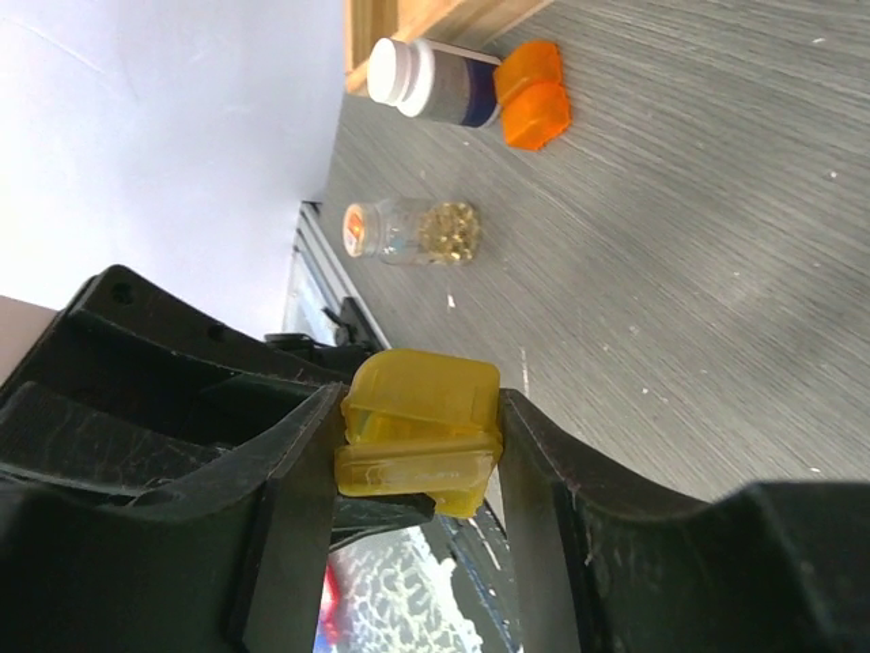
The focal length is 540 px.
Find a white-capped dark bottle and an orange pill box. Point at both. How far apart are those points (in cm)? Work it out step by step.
White-capped dark bottle: at (428, 79), depth ≈ 34.1 cm
Orange pill box: at (532, 91), depth ≈ 32.3 cm
Gap across the image ≈ 6.5 cm
Depth gap = 34.1 - 32.3 = 1.8 cm
Total distance = √(gap across the image² + depth gap²) = √(6.5² + 1.8²) = 6.7 cm
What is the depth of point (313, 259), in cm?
73.7
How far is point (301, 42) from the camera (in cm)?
62.8
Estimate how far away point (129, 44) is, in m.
0.559
